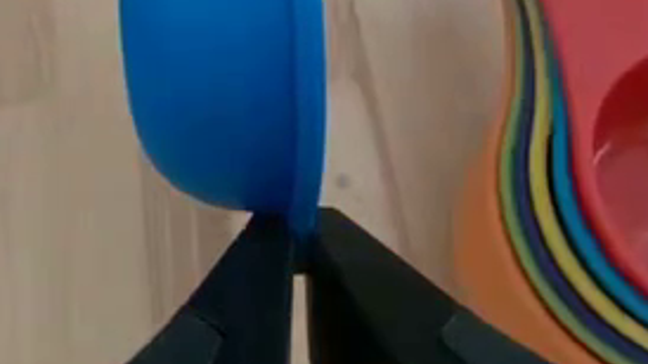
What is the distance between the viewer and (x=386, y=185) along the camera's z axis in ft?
0.71

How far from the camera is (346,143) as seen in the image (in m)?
0.22

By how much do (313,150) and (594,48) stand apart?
9.2 centimetres

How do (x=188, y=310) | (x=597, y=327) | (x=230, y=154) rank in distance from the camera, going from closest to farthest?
(x=188, y=310), (x=230, y=154), (x=597, y=327)

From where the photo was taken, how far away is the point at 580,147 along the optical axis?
0.497 feet

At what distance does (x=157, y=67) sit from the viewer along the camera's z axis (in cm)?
9.1

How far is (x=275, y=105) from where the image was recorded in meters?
0.09

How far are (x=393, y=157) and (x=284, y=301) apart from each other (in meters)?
0.15

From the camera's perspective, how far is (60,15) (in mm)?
224

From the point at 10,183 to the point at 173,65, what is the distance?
137mm

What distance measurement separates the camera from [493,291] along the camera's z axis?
0.574 ft

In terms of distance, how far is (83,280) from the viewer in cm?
20.0

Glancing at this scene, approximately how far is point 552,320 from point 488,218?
0.02 m

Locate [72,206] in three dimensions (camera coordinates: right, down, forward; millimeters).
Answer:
(-70, 7, 206)

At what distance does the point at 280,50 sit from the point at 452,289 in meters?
0.14

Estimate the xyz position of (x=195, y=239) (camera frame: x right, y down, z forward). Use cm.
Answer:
(-3.5, 1.5, 20.7)

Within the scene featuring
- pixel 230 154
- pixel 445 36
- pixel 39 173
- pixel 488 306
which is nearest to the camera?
pixel 230 154

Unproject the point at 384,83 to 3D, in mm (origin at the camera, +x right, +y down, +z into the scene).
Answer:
(17, -29, 227)

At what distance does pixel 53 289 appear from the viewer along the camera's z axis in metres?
0.20

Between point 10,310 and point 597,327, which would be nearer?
point 597,327

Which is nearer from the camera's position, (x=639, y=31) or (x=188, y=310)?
(x=188, y=310)

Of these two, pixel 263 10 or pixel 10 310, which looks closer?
pixel 263 10
